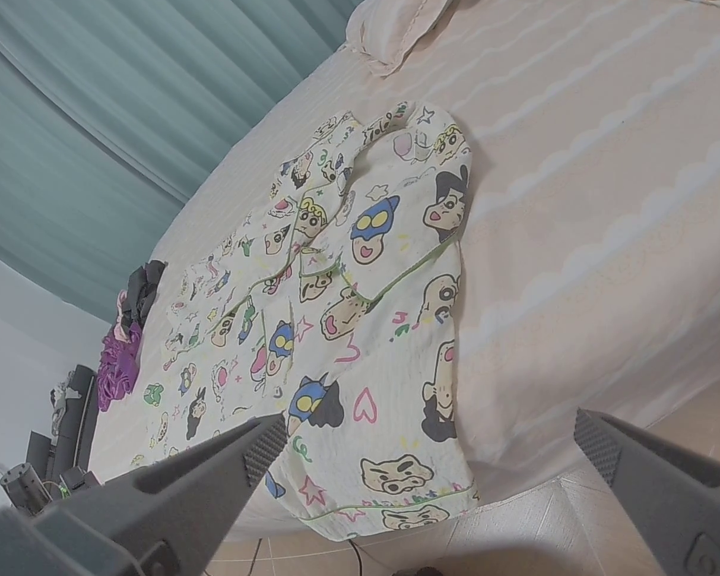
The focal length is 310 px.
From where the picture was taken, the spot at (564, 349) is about 0.136 meters away.
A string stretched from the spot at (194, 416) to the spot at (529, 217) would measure 0.414 meters.
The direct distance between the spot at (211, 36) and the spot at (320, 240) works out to 1.613 meters.
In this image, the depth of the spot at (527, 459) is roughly 0.178 meters.
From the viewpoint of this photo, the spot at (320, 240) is 0.324 meters away.
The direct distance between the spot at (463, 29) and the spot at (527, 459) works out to 0.587 meters.
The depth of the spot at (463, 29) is 0.383 meters.
